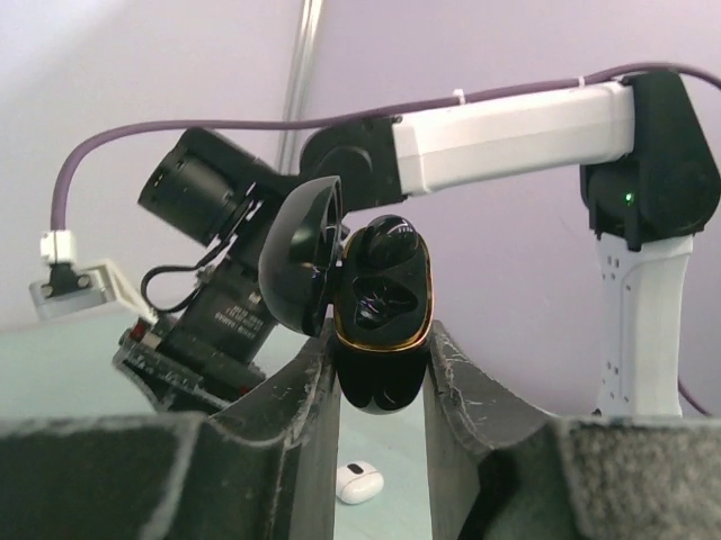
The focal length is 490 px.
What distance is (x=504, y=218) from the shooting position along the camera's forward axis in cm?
82.3

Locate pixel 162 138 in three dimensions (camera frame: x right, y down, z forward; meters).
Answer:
(-0.318, -0.212, 0.806)

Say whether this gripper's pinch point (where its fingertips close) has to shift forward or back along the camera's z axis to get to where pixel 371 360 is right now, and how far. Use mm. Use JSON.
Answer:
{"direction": "back", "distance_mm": 43}

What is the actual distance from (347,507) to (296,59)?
0.84 meters

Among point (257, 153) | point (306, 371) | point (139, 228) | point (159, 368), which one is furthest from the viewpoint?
point (257, 153)

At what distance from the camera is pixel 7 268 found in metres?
0.68

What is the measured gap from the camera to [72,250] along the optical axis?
295 millimetres

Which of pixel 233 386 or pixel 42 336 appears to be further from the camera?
pixel 42 336

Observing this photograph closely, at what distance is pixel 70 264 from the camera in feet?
0.96

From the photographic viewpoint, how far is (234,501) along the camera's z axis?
0.158 ft

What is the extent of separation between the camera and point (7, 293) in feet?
2.25

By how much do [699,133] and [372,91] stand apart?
0.68 metres

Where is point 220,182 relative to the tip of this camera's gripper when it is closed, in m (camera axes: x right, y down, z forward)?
(-0.096, -0.073, 0.161)

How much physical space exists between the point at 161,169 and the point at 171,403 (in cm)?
14.2

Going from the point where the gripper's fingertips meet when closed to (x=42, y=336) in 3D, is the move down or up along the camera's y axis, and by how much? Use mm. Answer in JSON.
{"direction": "down", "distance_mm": 71}

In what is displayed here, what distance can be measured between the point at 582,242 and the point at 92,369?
0.72 meters

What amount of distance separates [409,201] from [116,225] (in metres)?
0.49

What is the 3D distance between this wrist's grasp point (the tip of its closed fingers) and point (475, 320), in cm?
75.1

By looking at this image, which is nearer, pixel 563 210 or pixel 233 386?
pixel 233 386

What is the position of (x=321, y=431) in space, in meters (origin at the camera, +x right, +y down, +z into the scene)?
(-0.007, 0.029, 0.089)

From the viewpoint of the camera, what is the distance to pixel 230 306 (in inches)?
12.23

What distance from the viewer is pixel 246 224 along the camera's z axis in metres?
0.32

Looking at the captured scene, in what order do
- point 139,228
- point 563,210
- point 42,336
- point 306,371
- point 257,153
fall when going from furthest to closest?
point 257,153 > point 139,228 > point 563,210 > point 42,336 > point 306,371

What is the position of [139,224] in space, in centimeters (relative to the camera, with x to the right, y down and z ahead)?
(-36.1, -7.5, 81.9)

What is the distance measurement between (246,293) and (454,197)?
619mm

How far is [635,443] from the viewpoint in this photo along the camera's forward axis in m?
0.03

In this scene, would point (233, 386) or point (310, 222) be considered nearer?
point (310, 222)
